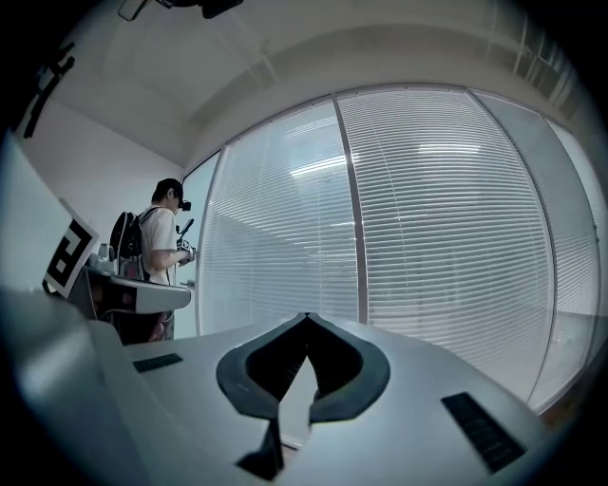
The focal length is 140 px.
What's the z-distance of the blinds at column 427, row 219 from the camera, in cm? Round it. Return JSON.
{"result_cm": 48}

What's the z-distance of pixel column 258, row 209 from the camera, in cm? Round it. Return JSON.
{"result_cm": 85}

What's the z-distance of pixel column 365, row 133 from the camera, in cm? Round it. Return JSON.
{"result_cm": 68}

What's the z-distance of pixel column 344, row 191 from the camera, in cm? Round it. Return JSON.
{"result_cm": 66}

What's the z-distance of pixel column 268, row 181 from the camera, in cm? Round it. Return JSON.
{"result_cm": 87}

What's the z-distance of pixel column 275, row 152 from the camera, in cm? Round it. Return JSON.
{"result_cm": 92}

